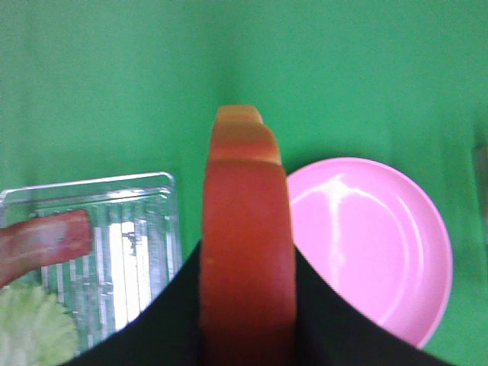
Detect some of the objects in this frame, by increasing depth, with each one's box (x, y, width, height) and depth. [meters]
green lettuce: [0, 283, 79, 83]; 0.313 m
pink plate: [287, 158, 165, 190]; 0.387 m

